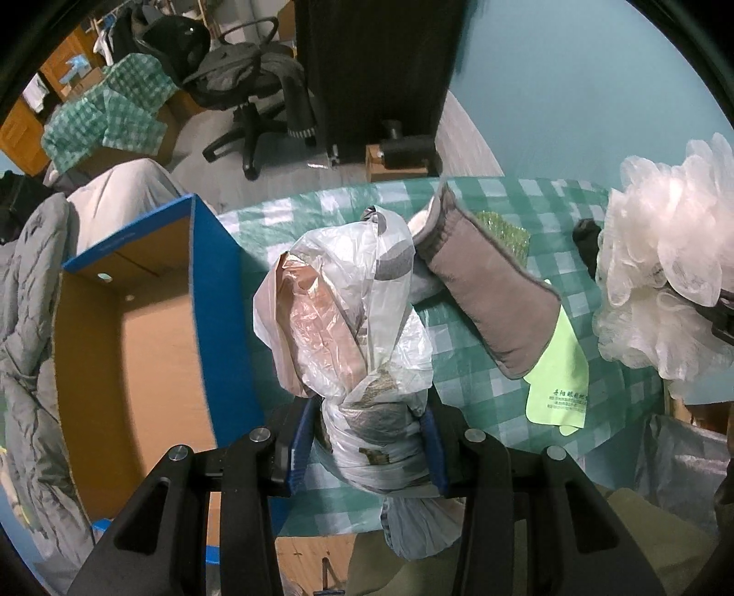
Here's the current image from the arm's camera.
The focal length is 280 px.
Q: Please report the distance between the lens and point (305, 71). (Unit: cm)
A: 78.7
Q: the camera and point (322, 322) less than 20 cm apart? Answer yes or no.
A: yes
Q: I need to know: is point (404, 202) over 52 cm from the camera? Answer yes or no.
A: no
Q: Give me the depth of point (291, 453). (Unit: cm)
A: 7.1
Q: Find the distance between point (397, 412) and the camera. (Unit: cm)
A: 8.7
